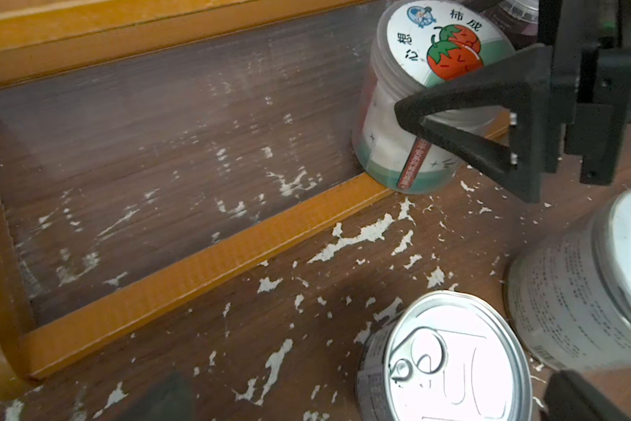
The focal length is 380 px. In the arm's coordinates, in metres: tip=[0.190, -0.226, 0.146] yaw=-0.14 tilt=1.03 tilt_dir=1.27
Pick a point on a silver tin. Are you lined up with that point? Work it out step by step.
Silver tin: at (443, 381)
Going straight down, the gripper lands at: (302, 406)
Gap right in the picture ≈ 0.058 m
Gap up in the picture ≈ 0.009 m
Picture right, in the arm's axes = (cos(yaw), sin(yaw)) = (cos(-0.14), sin(-0.14)) = (0.990, -0.140)
Picture up, in the arm's axes = (-sin(yaw), cos(yaw)) = (0.140, 0.990)
Move = gap right × picture right + gap up × picture up = 0.058 × (0.990, -0.140) + 0.009 × (0.140, 0.990) = (0.059, 0.001) m
New position = tip + move = (0.190, -0.226) + (0.059, 0.001) = (0.249, -0.225) m
Distance to move = √(0.059² + 0.001²) = 0.059 m
Lined up (within 0.02 m)? 0.059 ≥ 0.02, so no
